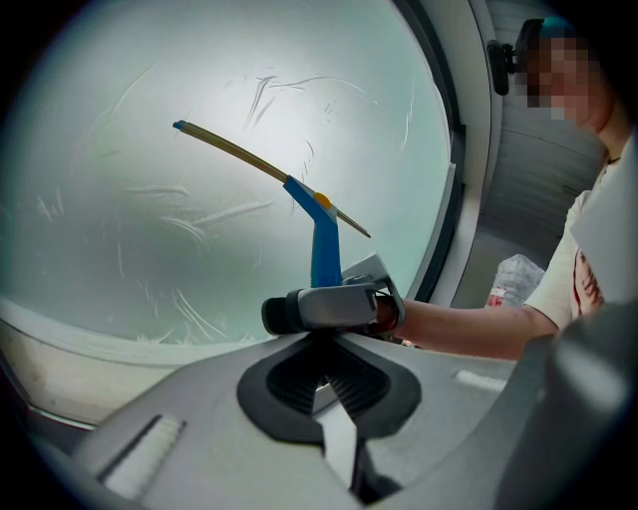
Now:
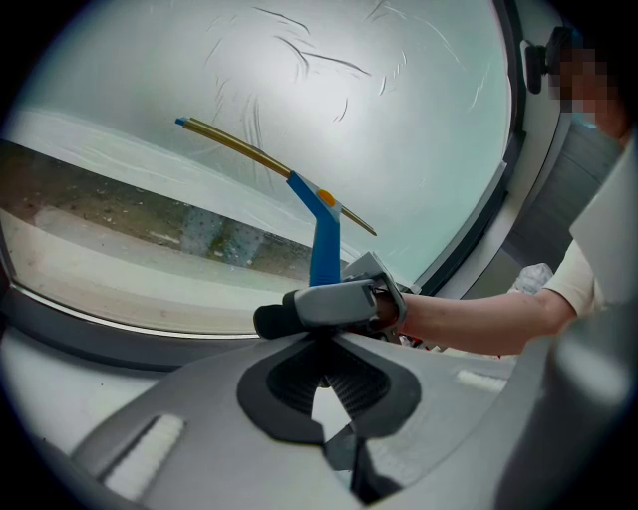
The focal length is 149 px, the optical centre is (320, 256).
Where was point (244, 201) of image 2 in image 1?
[208, 351]
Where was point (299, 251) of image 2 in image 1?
hidden
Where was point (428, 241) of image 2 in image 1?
[397, 277]
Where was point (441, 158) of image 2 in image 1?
[382, 217]
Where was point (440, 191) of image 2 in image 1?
[391, 240]
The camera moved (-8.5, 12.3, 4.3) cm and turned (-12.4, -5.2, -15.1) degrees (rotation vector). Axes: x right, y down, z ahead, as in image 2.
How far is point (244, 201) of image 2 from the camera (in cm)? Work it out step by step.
Same point in image 1: (208, 351)
Lens distortion: too large to triangulate
Depth by eye: about 16.7 cm
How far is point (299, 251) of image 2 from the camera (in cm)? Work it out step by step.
Same point in image 1: hidden, so can't triangulate
Depth by eye: about 31.3 cm
